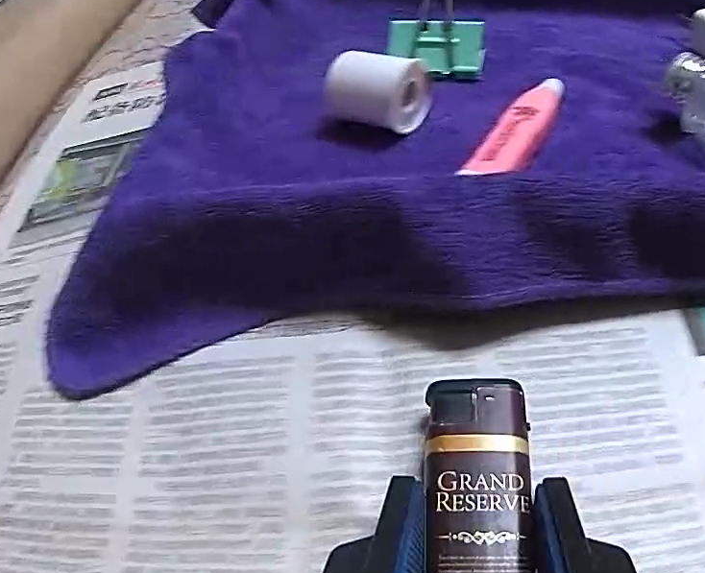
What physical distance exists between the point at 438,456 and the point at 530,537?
0.087 feet

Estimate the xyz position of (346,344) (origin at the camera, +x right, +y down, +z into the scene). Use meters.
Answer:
(-0.002, 0.016, 0.164)

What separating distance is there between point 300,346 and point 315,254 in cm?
2.6

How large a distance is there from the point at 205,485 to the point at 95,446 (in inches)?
1.53

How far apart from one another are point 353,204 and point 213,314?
0.179 feet

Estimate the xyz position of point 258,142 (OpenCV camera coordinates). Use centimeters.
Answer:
(-3.8, -5.6, 22.4)

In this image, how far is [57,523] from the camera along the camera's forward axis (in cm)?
13.9

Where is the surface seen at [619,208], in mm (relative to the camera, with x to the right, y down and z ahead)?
(67, -21, 139)

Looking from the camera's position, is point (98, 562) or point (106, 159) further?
point (106, 159)

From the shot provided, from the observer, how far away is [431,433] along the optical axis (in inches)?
4.99

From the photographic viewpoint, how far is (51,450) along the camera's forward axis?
0.15m

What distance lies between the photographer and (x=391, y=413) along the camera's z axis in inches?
5.77

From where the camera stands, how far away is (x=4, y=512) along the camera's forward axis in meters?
0.14

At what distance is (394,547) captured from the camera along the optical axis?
0.09m

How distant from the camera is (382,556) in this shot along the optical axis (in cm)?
9.1

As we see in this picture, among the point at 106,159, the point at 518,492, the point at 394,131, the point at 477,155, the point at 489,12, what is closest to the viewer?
the point at 518,492

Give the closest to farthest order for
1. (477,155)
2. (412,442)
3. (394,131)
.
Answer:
1. (412,442)
2. (477,155)
3. (394,131)

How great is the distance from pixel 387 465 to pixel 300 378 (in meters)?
0.04

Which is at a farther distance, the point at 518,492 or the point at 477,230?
the point at 477,230

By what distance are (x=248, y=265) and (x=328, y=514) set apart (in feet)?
0.23

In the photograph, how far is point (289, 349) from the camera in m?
0.17

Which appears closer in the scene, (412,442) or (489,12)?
(412,442)

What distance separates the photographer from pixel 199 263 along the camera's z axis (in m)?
0.16
